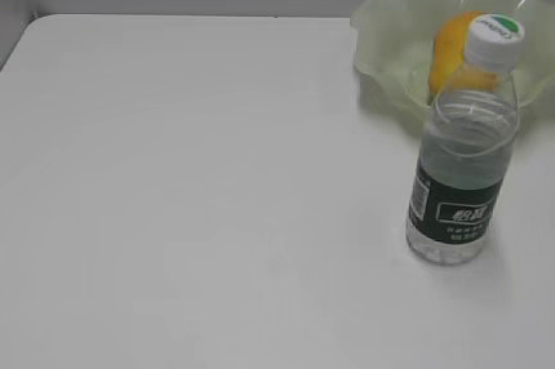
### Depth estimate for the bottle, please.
37.1 cm.

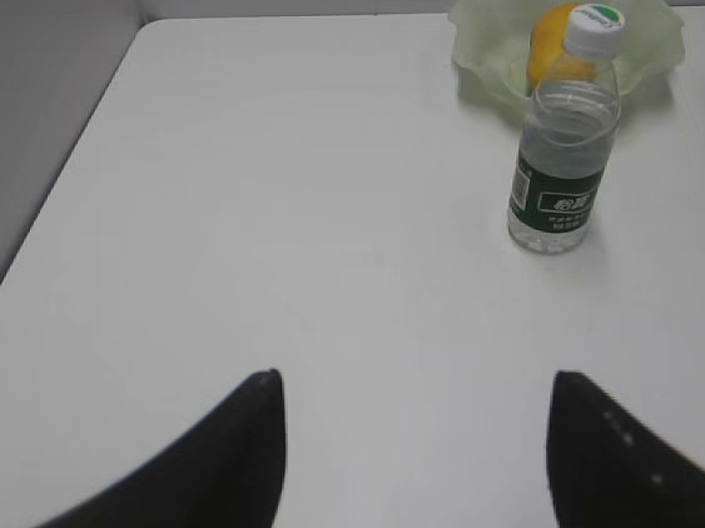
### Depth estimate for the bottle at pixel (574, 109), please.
36.2 cm.

